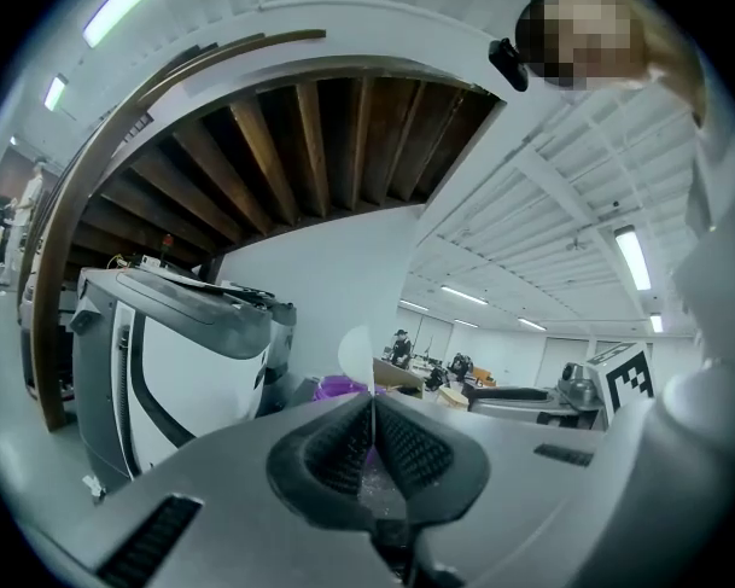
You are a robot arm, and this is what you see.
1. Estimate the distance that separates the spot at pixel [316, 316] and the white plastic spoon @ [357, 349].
The vector from the spot at pixel [316, 316] to the white plastic spoon @ [357, 349] has a length of 1.50m.
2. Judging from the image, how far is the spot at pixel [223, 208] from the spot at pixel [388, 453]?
The straight-line distance between the spot at pixel [223, 208] and the spot at pixel [388, 453] is 1.67m.
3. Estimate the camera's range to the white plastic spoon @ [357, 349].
The white plastic spoon @ [357, 349] has a depth from the camera of 0.13m.
